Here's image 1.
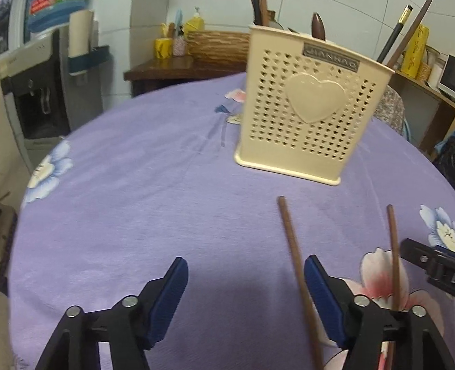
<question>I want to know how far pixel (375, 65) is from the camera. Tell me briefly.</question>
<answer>134mm from the camera.</answer>
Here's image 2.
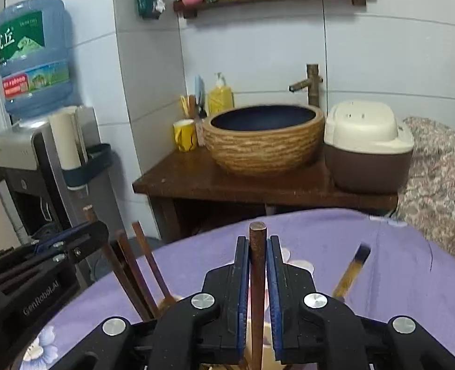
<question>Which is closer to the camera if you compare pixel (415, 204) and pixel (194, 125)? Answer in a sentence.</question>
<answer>Pixel (415, 204) sits closer.</answer>
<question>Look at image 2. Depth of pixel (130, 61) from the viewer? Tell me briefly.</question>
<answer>835mm.</answer>
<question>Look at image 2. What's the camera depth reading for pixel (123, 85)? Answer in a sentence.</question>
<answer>That's 823mm.</answer>
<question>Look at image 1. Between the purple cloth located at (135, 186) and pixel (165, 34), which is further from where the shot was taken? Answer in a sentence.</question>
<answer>The more distant is pixel (165, 34).</answer>
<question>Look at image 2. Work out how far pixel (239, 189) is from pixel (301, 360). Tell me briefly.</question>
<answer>Roughly 703mm.</answer>
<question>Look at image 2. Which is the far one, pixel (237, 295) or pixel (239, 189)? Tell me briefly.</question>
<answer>Pixel (239, 189), I'd say.</answer>
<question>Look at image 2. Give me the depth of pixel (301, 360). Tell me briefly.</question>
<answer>Roughly 68mm from the viewpoint.</answer>
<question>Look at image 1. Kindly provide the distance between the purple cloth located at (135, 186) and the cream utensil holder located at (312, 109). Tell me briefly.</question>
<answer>~190mm</answer>
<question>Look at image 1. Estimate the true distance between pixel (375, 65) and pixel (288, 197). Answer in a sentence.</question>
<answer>They're about 161mm apart.</answer>
